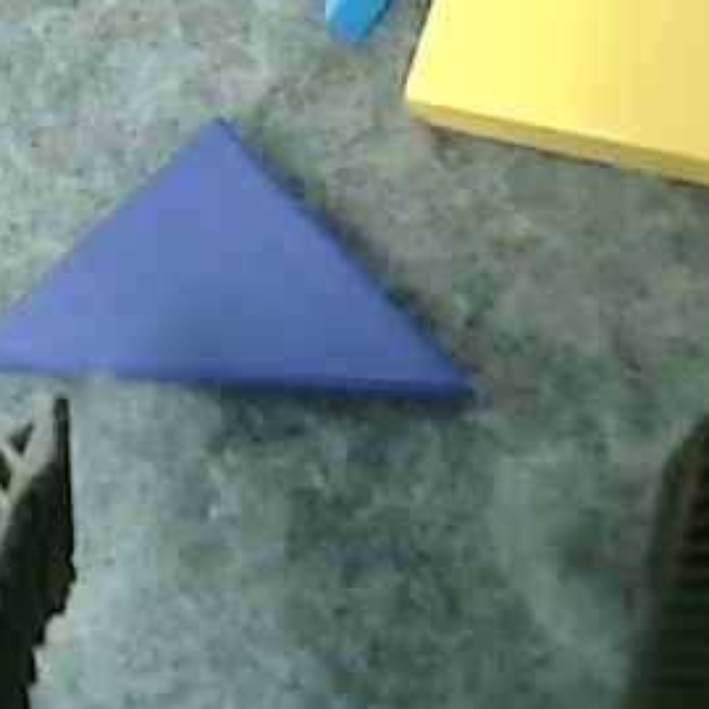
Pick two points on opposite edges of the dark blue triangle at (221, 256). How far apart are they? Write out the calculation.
True span ≈ 3.3 cm
Opposite edges: (216, 384), (228, 127)
Span in the image = √((228 - 216)² + (384 - 127)²) = 257 px
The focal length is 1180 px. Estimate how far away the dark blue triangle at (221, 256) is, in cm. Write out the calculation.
Distance = focal length × true span / span in the image = 1180 × 3.3 / 257 = 15.2 cm
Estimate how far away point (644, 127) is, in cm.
14.2
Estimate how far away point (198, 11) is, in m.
0.171
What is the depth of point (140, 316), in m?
0.150
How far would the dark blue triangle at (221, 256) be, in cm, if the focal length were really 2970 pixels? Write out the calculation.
Distance = focal length × true span / span in the image = 2970 × 3.3 / 257 = 38.1 cm
